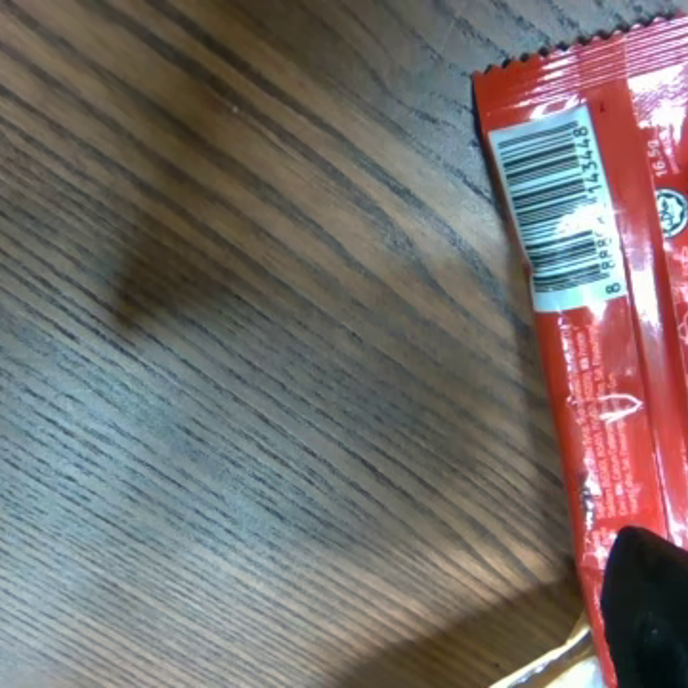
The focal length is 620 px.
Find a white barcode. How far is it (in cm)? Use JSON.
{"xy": [549, 159], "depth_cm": 10.3}
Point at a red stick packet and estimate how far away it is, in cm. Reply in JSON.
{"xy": [591, 115], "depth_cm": 10.1}
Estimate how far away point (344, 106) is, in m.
0.107
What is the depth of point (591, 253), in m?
0.105
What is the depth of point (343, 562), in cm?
14.4
